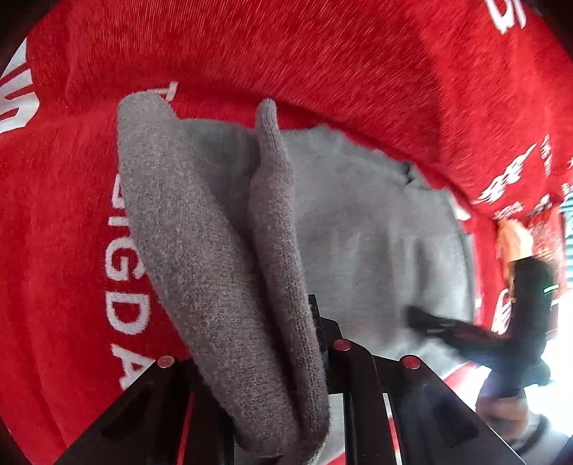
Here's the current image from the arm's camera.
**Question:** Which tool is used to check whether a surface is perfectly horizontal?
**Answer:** A spirit level

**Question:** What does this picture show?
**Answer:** A close wide-angle view shows a piece of soft fabric lying on a larger cloth printed with letters, with a black gripper at the bottom edge and another dark device by a hand at the right.

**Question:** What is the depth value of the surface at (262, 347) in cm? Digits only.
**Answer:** 7.5

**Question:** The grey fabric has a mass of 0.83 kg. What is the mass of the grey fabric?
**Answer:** 0.83 kg

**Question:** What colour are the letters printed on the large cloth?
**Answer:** The letters are white.

